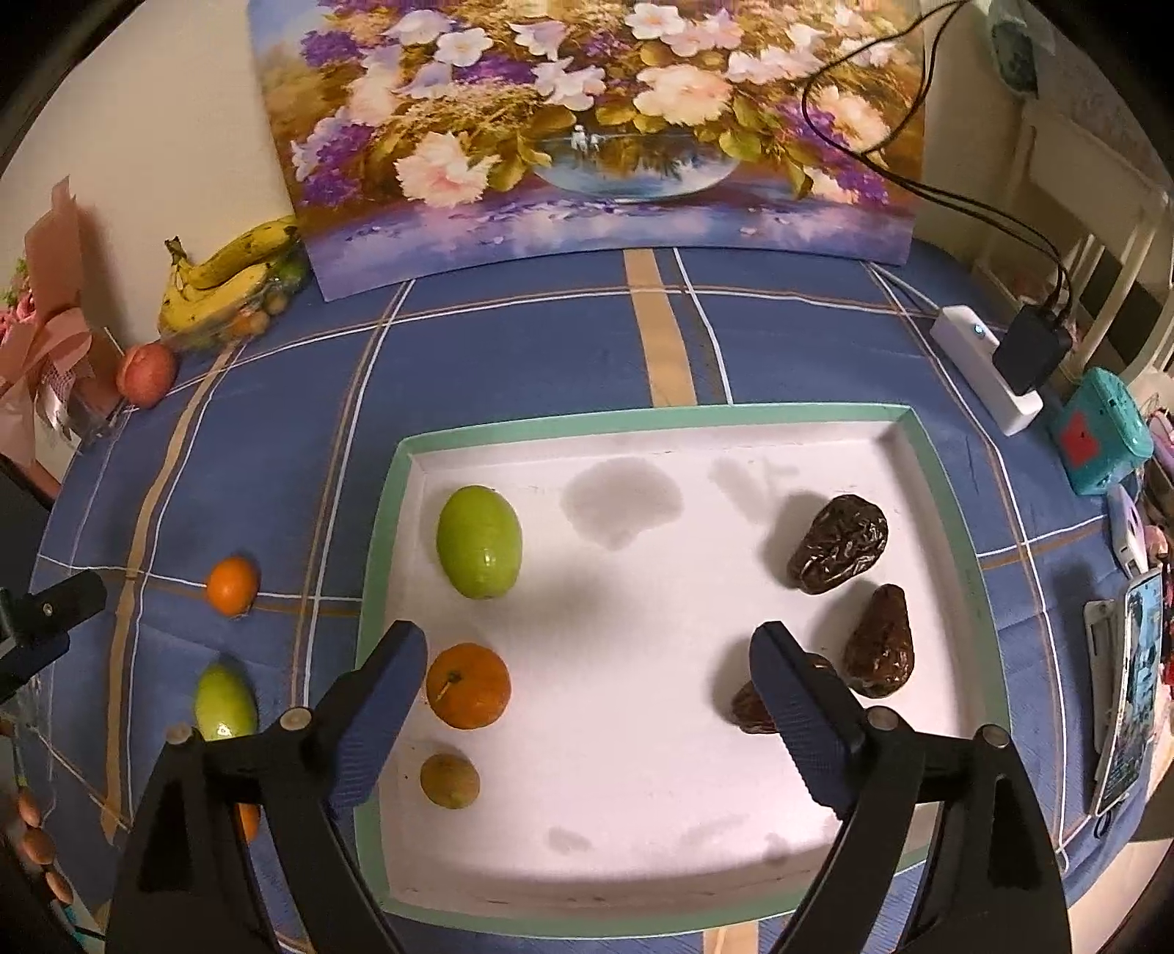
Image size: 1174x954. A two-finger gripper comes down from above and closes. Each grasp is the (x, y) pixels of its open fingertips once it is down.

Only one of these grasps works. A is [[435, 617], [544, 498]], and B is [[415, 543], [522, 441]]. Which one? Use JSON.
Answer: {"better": "A", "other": "slips"}

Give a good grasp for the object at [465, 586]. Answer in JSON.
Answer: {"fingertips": [[430, 558], [549, 551]]}

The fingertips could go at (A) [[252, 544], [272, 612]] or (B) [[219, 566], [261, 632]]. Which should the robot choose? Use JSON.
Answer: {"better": "B", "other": "slips"}

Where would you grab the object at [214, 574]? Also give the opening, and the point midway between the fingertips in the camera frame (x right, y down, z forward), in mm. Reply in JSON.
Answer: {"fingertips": [[214, 644], [270, 537]], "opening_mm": 78, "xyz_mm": [-208, 52, 210]}

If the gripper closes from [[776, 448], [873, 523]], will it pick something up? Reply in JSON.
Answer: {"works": false, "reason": "slips"}

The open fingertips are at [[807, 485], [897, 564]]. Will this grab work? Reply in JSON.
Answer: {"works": true}

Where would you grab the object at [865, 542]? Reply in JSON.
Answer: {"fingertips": [[790, 523], [880, 563]]}

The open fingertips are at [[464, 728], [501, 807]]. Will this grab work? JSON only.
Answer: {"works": false, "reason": "slips"}

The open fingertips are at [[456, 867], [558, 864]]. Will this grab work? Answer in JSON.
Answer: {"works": false, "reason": "misses"}

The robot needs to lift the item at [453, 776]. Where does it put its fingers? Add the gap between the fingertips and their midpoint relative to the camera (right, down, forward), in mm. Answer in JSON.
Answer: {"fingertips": [[409, 779], [504, 779]], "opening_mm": 45, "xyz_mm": [-56, 119, 162]}

